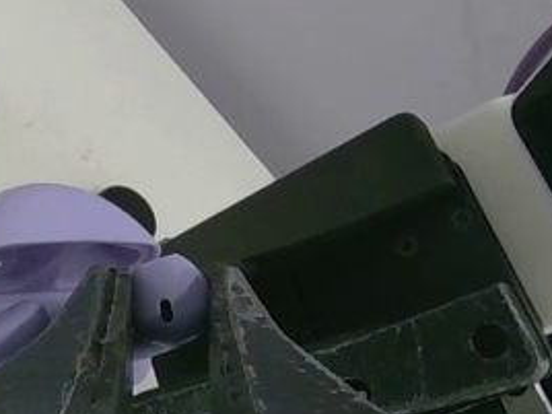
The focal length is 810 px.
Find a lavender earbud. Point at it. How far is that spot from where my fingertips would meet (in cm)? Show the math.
Where the fingertips would meet: at (172, 285), depth ≈ 14.9 cm
Lavender earbud: at (167, 301), depth ≈ 14.5 cm
Ahead = object depth - fingertip depth = 14.5 - 14.9 = -0.4 cm
Right of the fingertips ≈ -0.1 cm
Down from the fingertips ≈ 0.2 cm
Total distance = sqrt(ahead^2 + right^2 + down^2) = sqrt((-0.4)^2 + (-0.1)^2 + 0.2^2) = 0.5 cm
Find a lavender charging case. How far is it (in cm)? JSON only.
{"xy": [36, 239], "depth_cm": 14.1}
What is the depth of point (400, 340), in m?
0.18
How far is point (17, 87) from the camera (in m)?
0.58
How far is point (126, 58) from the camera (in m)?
0.68
